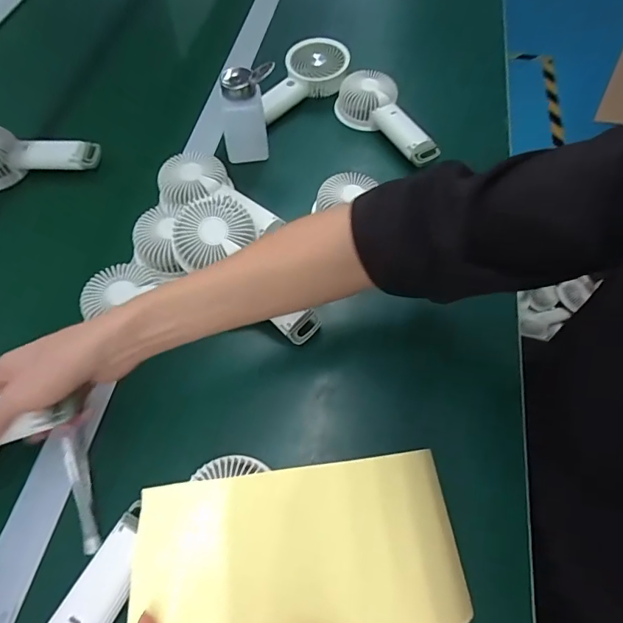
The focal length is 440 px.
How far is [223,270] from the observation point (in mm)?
345

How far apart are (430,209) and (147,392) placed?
37.2 cm

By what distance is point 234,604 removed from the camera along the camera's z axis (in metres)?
0.25

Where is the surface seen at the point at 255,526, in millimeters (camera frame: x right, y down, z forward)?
(-34, 128, 263)

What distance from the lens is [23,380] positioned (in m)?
0.31

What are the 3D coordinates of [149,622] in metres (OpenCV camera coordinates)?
(-0.083, 0.159, 0.228)

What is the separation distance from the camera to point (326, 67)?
611 millimetres

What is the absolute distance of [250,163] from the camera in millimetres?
570

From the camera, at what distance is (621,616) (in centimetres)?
28.1

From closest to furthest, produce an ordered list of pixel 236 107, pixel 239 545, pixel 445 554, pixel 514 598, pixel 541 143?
1. pixel 239 545
2. pixel 445 554
3. pixel 514 598
4. pixel 236 107
5. pixel 541 143

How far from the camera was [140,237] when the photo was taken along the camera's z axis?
1.543 ft

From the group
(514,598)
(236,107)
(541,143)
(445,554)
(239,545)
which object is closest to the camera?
(239,545)

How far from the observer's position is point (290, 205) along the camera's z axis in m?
0.57

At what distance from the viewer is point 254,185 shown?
22.06 inches

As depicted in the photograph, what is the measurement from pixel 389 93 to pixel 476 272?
1.224 feet

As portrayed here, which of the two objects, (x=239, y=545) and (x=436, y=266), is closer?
(x=239, y=545)

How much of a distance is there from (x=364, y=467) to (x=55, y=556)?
1.068 ft

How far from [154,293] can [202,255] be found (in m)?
0.11

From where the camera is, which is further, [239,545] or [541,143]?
[541,143]

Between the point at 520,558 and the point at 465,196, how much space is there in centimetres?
30.3

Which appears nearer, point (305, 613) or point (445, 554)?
point (305, 613)

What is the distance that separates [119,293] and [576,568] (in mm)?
439

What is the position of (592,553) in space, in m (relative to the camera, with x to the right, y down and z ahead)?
(0.193, 0.166, 0.304)
